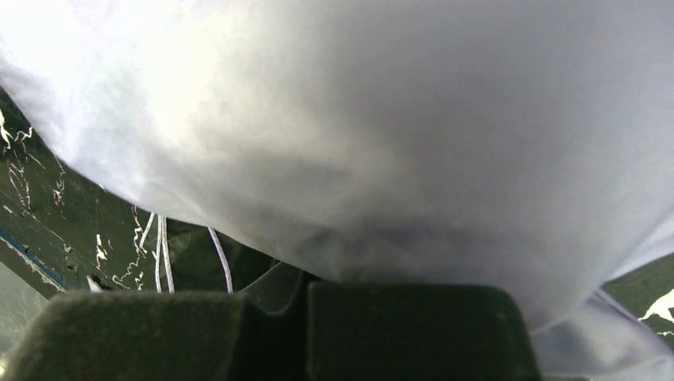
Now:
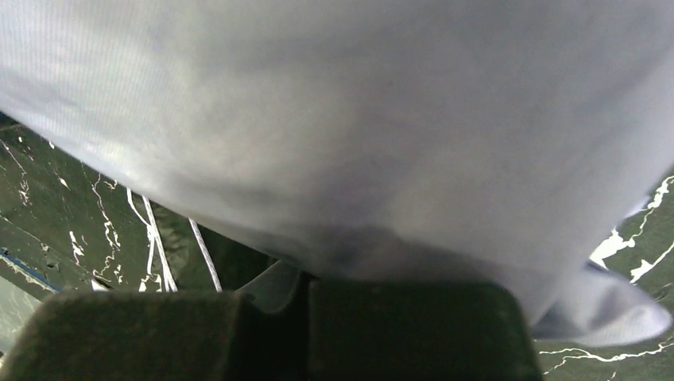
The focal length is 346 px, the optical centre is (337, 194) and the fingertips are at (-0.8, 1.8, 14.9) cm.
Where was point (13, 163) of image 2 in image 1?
[53, 162]
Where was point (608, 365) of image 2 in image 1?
out of view
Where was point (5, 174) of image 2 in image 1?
[44, 172]
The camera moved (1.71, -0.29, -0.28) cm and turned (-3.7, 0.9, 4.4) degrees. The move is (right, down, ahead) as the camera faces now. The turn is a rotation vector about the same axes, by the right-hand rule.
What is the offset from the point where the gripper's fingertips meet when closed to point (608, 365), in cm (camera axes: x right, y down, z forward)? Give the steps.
In image 1: out of view, so can't triangulate
Depth by eye: about 14.0 cm
Right of the camera: about 11.1 cm
Down from the camera: about 7.1 cm
Offset = (right, down, depth) - fingertips = (11.1, 7.1, 14.0) - (-0.8, 1.8, 14.9) = (11.9, 5.3, -0.9) cm
If I closed now, would that point be between the fingertips? no
